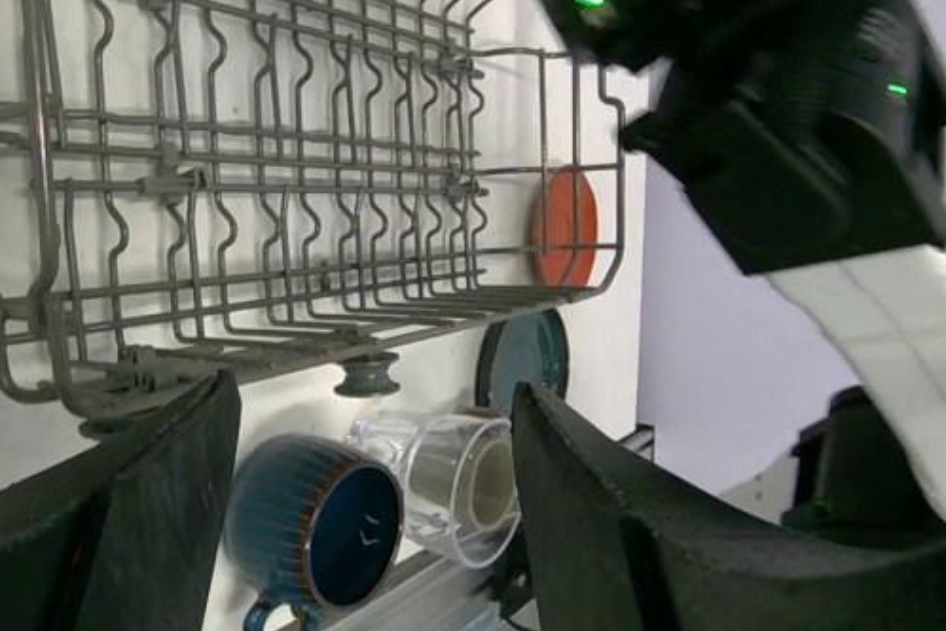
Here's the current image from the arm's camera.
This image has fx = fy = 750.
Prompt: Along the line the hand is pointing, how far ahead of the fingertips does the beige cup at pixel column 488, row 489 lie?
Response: approx. 0.134 metres

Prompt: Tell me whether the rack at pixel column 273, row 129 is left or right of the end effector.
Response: left

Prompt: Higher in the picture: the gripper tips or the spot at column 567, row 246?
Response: the spot at column 567, row 246

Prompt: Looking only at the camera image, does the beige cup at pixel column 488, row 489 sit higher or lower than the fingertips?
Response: lower

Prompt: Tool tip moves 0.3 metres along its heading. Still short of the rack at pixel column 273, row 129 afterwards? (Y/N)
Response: N

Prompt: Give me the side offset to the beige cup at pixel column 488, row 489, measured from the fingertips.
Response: right by 0.060 metres

